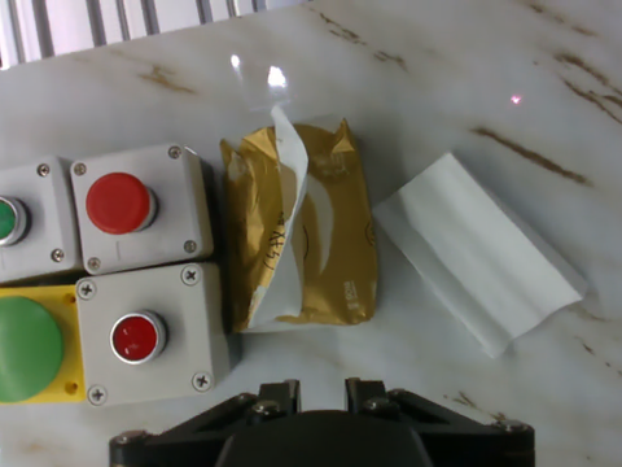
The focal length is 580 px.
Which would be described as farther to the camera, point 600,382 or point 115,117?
point 115,117

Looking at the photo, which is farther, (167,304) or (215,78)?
(215,78)

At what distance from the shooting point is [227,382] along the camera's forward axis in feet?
1.346

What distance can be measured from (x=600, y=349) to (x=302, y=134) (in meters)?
0.248

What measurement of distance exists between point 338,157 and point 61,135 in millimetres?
206

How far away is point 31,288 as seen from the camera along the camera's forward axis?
0.355 meters

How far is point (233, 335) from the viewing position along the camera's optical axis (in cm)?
38.8

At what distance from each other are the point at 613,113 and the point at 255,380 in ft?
1.018

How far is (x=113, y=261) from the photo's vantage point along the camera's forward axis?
0.350 metres

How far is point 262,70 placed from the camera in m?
0.420

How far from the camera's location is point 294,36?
0.420 m

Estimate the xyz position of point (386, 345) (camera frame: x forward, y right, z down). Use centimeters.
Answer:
(40.4, 5.3, 7.8)

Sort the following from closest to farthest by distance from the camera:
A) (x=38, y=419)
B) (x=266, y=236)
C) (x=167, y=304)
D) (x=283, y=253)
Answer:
(x=283, y=253), (x=167, y=304), (x=266, y=236), (x=38, y=419)

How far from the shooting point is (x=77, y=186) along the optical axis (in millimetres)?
355

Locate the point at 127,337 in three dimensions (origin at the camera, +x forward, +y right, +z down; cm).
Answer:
(32.2, -9.9, 5.6)

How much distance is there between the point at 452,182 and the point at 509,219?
46 mm

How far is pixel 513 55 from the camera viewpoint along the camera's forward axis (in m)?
0.408

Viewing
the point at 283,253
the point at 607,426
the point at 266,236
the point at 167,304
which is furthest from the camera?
the point at 607,426

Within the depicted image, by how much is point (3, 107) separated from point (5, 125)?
0.014 m

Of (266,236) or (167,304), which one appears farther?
(266,236)

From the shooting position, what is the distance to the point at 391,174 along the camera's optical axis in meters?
0.410

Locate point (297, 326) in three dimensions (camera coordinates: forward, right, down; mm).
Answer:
(404, -9, 64)

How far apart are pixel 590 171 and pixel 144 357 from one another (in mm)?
314
